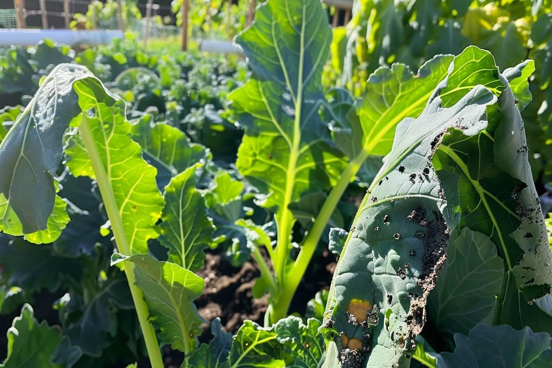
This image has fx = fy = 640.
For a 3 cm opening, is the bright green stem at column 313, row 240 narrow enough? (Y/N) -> Y.
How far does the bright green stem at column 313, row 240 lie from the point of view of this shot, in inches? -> 27.5 in from the camera.
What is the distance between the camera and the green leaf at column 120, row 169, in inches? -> Roughly 22.7 in from the viewpoint.
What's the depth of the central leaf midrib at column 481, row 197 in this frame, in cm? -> 47.5 cm.
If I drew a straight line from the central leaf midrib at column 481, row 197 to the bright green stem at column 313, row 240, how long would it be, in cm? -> My estimate is 25.5 cm.
